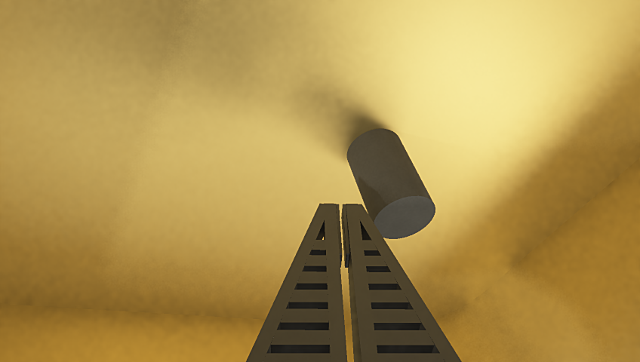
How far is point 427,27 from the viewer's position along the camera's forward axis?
126mm

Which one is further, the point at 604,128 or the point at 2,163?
the point at 604,128

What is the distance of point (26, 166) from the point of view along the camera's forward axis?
129 millimetres

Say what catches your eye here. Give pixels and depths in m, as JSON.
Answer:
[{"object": "cap", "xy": [389, 184], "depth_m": 0.131}, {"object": "bin", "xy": [256, 130], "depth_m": 0.138}]

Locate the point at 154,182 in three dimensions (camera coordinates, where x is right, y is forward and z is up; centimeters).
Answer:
(-5.0, 14.3, 0.0)

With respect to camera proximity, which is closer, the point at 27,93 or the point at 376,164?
the point at 27,93

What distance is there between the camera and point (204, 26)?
4.42 inches

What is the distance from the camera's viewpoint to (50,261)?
157mm

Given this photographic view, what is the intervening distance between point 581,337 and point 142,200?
181 millimetres

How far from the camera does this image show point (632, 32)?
14.3cm

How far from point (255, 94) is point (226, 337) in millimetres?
116

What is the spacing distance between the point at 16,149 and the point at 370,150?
3.83 inches

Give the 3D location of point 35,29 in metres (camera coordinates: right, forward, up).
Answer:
(-0.063, 0.104, 0.034)

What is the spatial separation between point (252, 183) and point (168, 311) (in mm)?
78

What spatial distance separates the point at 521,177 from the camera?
0.182m

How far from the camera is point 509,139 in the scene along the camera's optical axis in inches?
6.48

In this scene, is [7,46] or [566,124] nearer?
[7,46]

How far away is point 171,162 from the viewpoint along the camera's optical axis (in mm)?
139
